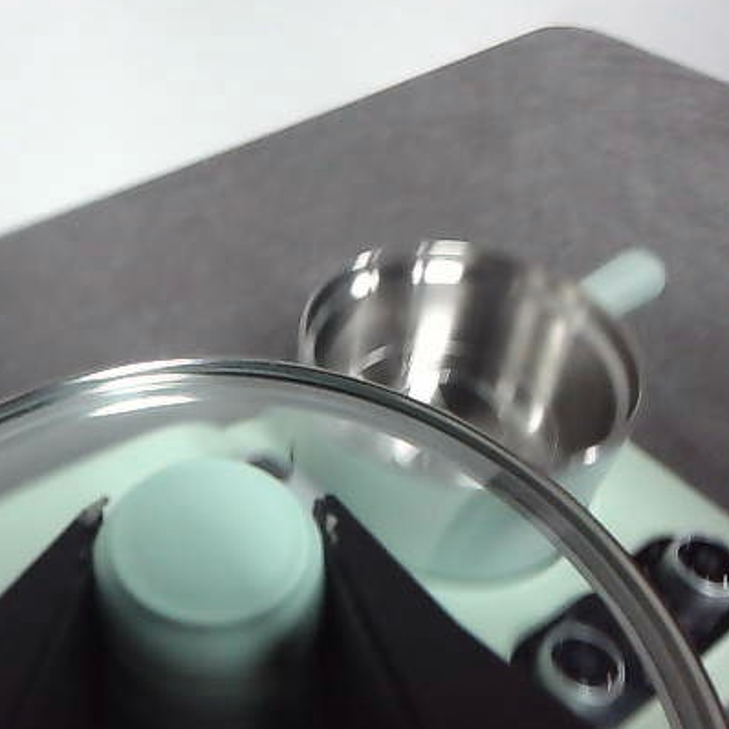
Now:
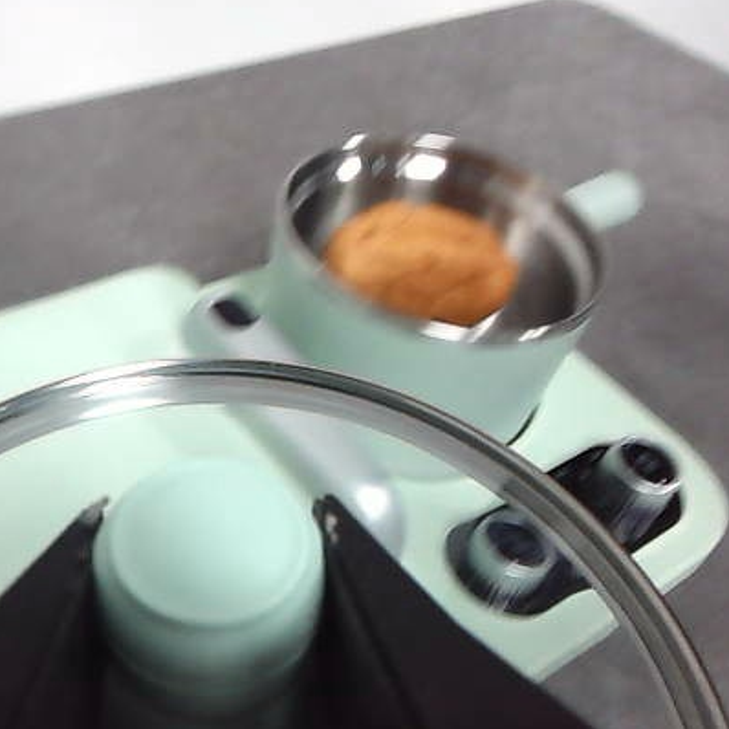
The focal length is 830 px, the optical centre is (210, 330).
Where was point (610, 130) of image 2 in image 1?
[619, 167]
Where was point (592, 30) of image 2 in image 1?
[587, 59]
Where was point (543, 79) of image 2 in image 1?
[544, 120]
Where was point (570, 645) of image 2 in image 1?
out of view
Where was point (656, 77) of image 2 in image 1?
[658, 103]
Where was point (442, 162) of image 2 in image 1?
[459, 266]
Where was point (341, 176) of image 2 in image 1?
[356, 293]
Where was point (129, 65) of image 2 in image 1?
[132, 161]
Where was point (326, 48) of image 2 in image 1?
[324, 113]
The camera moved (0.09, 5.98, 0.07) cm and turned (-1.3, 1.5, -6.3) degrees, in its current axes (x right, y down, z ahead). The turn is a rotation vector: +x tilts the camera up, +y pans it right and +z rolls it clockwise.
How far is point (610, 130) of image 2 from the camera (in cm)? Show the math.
In image 1: (619, 167)
Lens distortion: small
Corrected for the turn = (619, 167) rotated by (1.3, -1.5, 6.3) degrees = (610, 194)
Parallax in y = 194 - 130 = 64 px
Pixels from centre = 194 - 330 = -136 px
Depth = (focal length * move down - pixels from centre * move ahead) / parallax = (830 * 5.98 - (-136) * 0.07) / 64 = (4963.4 - (-9.52)) / 64 = 4972.92 / 64 = 77.7 cm
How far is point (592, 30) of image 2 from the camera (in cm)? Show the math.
In image 1: (587, 59)
Lens distortion: small
Corrected for the turn = (587, 59) rotated by (1.3, -1.5, 6.3) degrees = (592, 83)
Parallax in y = 83 - 30 = 53 px
Pixels from centre = 83 - 330 = -247 px
Depth = (focal length * move down - pixels from centre * move ahead) / parallax = (830 * 5.98 - (-247) * 0.07) / 53 = (4963.4 - (-17.29)) / 53 = 4980.69 / 53 = 94.0 cm
